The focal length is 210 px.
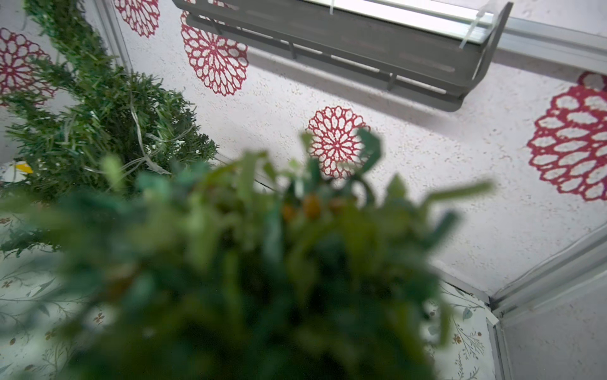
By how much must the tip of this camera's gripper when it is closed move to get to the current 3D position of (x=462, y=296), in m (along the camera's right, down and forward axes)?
(0.344, 0.169, 0.357)

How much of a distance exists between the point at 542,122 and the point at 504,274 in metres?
0.311

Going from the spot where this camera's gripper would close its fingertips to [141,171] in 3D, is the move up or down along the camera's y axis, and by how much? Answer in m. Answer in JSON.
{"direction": "up", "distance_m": 0.067}

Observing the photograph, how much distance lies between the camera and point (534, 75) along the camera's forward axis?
0.956 feet

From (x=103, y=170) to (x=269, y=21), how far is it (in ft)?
1.038

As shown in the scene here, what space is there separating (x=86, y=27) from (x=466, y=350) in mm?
673

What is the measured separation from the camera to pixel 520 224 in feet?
1.289

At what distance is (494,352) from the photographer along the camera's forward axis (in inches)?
15.62

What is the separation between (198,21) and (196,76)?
0.820 ft

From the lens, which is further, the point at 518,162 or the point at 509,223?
the point at 509,223

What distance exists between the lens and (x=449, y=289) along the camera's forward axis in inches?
18.06

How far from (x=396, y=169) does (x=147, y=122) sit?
444mm

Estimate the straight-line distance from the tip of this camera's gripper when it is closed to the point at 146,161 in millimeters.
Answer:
260

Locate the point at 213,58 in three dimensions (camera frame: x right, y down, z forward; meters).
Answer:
(-0.222, -0.302, 0.536)

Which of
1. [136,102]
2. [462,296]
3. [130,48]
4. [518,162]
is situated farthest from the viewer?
[130,48]

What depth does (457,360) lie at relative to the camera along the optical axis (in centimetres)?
36.7

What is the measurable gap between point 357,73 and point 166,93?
260 mm

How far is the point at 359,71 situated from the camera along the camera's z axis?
30.1cm

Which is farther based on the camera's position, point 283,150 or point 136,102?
point 283,150

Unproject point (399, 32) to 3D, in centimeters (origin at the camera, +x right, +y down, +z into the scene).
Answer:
(14.3, -20.9, 30.8)

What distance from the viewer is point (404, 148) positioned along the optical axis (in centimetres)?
42.5

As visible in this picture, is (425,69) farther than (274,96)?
No

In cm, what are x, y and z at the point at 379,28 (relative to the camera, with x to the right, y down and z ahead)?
(11.7, -21.9, 31.6)

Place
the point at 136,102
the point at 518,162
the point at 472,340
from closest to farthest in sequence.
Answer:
the point at 136,102, the point at 518,162, the point at 472,340

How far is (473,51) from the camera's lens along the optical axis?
0.280 meters

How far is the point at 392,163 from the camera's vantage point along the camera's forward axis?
45.4cm

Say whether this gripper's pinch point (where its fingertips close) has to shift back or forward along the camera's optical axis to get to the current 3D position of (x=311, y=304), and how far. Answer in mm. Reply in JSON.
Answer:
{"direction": "back", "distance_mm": 31}
